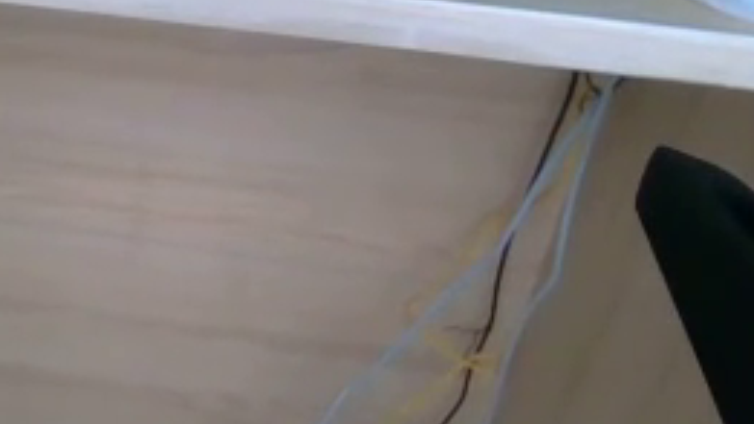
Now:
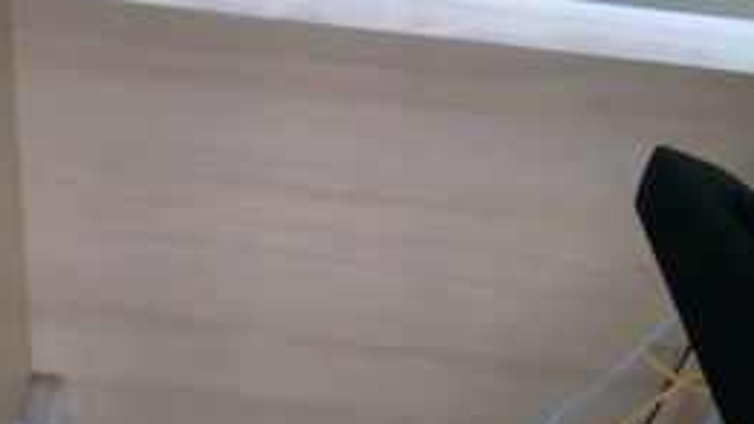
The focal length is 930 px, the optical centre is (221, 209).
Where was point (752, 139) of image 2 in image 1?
[519, 117]
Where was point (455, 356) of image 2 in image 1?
[263, 337]
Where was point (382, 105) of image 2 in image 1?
[151, 82]
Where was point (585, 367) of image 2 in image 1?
[393, 351]
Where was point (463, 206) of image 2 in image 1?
[247, 185]
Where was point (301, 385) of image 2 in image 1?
[120, 364]
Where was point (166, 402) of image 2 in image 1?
out of view
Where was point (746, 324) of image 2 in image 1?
on the gripper
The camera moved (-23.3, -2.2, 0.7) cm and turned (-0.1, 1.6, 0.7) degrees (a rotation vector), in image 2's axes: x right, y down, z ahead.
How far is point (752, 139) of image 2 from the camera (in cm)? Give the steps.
Match in image 1: (519, 117)
Lens distortion: small
Without the rotation = (519, 117) rotated by (0.1, -1.6, -0.7) degrees = (490, 113)
Disparity in x = 490 - 752 = -262 px
Pixels from centre = 490 - 221 = 269 px
Depth = (focal length * move right - pixels from centre * move ahead) / disparity = (930 * (-23.3) - 269 * 0.7) / (-262) = (-21669 - 188.3) / (-262) = -21857.3 / (-262) = 83.4 cm
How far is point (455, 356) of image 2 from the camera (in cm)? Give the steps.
Match in image 1: (263, 337)
Lens distortion: small
Without the rotation = (263, 337) rotated by (0.1, -1.6, -0.7) degrees = (239, 335)
Disparity in x = 239 - 455 = -216 px
Pixels from centre = 239 - 221 = 18 px
Depth = (focal length * move right - pixels from centre * move ahead) / disparity = (930 * (-23.3) - 18 * 0.7) / (-216) = (-21669 - 12.6) / (-216) = -21681.6 / (-216) = 100.4 cm
